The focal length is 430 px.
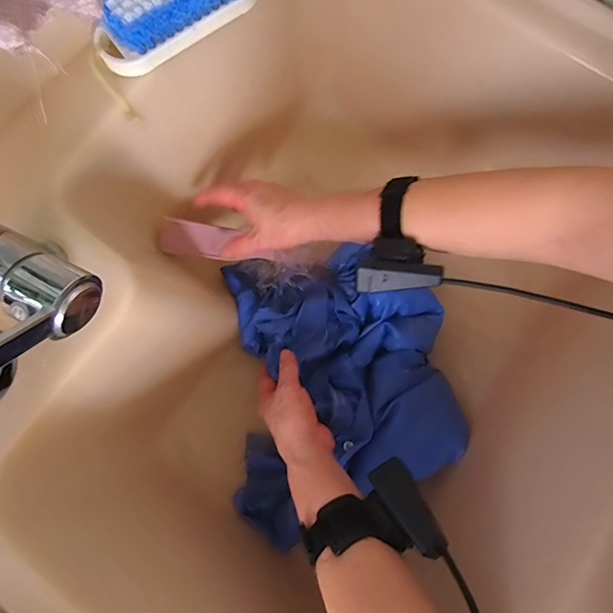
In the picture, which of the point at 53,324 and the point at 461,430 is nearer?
the point at 53,324

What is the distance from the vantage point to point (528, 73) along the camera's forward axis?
39.5cm

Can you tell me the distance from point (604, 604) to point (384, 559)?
142mm

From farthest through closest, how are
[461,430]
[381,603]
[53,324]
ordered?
[461,430] > [381,603] > [53,324]

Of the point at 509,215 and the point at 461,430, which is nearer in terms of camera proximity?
the point at 509,215

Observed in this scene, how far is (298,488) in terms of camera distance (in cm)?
37.0

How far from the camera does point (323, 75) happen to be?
0.522m

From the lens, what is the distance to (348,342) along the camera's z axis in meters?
0.511

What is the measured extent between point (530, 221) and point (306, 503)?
0.274 m

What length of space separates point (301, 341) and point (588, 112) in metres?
0.367

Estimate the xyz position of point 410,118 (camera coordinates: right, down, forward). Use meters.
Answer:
(0.131, -0.236, 0.522)

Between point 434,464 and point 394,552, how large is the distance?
0.163m

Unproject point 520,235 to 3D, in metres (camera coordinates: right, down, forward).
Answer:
(0.152, -0.051, 0.302)

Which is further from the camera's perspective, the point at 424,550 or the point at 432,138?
the point at 432,138

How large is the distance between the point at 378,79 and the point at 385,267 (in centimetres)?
28.4

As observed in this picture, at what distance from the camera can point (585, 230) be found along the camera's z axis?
0.270 meters

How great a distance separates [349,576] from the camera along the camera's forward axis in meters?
0.301

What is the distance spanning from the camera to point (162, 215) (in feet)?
1.502

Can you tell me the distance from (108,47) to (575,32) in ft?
1.312

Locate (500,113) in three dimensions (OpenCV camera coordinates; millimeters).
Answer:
(210, -209, 450)

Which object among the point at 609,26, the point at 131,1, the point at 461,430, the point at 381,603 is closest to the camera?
the point at 381,603

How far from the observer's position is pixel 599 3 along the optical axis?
1.158 feet

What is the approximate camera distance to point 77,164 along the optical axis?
1.154 feet
